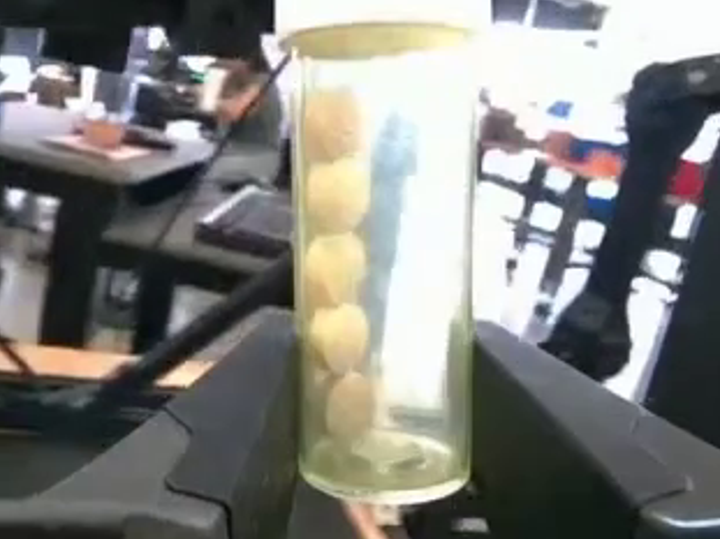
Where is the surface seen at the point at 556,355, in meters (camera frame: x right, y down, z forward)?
(0.197, 0.085, 0.781)

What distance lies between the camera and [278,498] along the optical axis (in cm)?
8.8

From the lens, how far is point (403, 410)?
0.096 meters

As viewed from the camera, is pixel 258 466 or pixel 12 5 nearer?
pixel 258 466

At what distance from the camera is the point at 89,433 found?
0.608m

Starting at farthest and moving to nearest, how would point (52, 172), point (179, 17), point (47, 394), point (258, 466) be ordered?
point (52, 172) → point (47, 394) → point (179, 17) → point (258, 466)

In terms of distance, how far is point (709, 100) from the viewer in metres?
0.798

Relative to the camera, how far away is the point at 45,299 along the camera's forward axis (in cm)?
101.9

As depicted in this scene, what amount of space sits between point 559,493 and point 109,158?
3.586 feet

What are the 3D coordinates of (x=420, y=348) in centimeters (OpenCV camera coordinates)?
(0.7, 1.0, 9.5)

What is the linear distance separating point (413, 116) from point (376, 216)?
0.041 feet

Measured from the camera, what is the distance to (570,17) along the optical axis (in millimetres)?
5083

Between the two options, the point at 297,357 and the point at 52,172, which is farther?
the point at 52,172

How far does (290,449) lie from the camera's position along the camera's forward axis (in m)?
0.094

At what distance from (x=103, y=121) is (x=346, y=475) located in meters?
1.144

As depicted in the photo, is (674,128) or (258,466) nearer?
(258,466)

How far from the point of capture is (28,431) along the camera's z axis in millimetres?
591

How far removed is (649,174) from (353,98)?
2.595 feet

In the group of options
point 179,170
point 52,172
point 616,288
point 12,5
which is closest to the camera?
point 12,5

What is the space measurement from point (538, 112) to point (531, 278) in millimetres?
1176

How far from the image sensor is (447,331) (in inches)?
3.82

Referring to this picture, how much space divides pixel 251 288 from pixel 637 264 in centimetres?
41.5

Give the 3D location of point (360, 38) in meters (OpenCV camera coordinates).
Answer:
(0.000, -0.027, 0.086)
